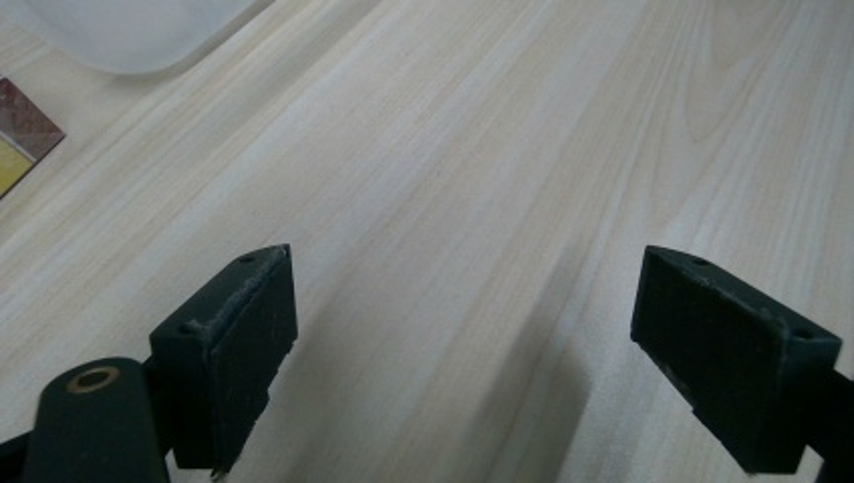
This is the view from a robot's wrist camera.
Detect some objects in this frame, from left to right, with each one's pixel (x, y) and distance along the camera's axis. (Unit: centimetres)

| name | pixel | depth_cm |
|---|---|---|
| brown and yellow box | [27, 135] | 12.3 |
| translucent plastic container | [127, 37] | 14.5 |

